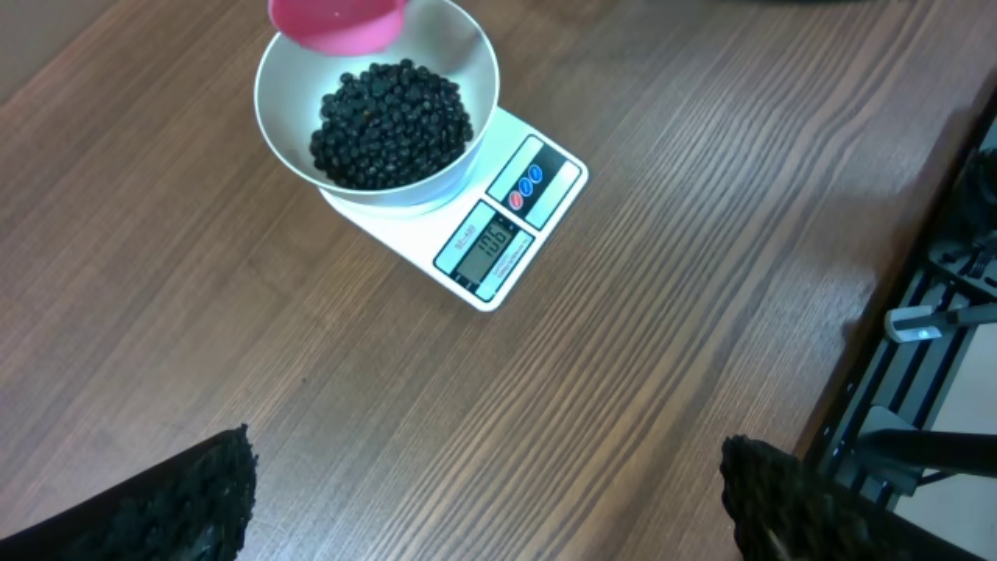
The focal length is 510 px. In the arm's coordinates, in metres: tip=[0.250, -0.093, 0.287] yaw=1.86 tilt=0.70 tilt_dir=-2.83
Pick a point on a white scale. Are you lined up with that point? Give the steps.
White scale: pixel (472, 240)
Where the gripper would land if lowered straight down: (505, 423)
Offset right in the image ≈ -0.026 m
Offset up in the image ≈ 0.139 m
Image right, in the arm's axes = (cos(yaw), sin(yaw)) = (cos(1.86), sin(1.86)) = (-0.285, 0.958)
Image up, in the arm's axes = (-sin(yaw), cos(yaw)) = (-0.958, -0.285)
Move = offset right × image right + offset up × image up = -0.026 × (-0.285, 0.958) + 0.139 × (-0.958, -0.285) = (-0.126, -0.065) m
Target = tip + move = (0.250, -0.093) + (-0.126, -0.065) = (0.124, -0.158) m
Distance to move = √((-0.126)² + (-0.065)²) = 0.142 m
Lined up (within 0.02 m)? 0.142 ≥ 0.02, so no
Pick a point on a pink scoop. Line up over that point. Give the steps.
Pink scoop: pixel (345, 28)
Where the gripper would land if lowered straight down: (505, 423)
Offset right in the image ≈ -0.095 m
Offset up in the image ≈ 0.228 m
Image right, in the arm's axes = (cos(yaw), sin(yaw)) = (cos(1.86), sin(1.86)) = (-0.285, 0.958)
Image up, in the arm's axes = (-sin(yaw), cos(yaw)) = (-0.958, -0.285)
Move = offset right × image right + offset up × image up = -0.095 × (-0.285, 0.958) + 0.228 × (-0.958, -0.285) = (-0.191, -0.156) m
Target = tip + move = (0.250, -0.093) + (-0.191, -0.156) = (0.059, -0.249) m
Distance to move = √((-0.191)² + (-0.156)²) = 0.247 m
Lined up before moving (within 0.02 m)? 0.247 ≥ 0.02, so no
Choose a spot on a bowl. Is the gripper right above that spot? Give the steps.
Bowl: pixel (444, 44)
Where the gripper would land if lowered straight down: (505, 423)
Offset right in the image ≈ -0.048 m
Offset up in the image ≈ 0.284 m
Image right, in the arm's axes = (cos(yaw), sin(yaw)) = (cos(1.86), sin(1.86)) = (-0.285, 0.958)
Image up, in the arm's axes = (-sin(yaw), cos(yaw)) = (-0.958, -0.285)
Move = offset right × image right + offset up × image up = -0.048 × (-0.285, 0.958) + 0.284 × (-0.958, -0.285) = (-0.258, -0.127) m
Target = tip + move = (0.250, -0.093) + (-0.258, -0.127) = (-0.008, -0.220) m
Distance to move = √((-0.258)² + (-0.127)²) = 0.288 m
Lined up (within 0.02 m)? 0.288 ≥ 0.02, so no
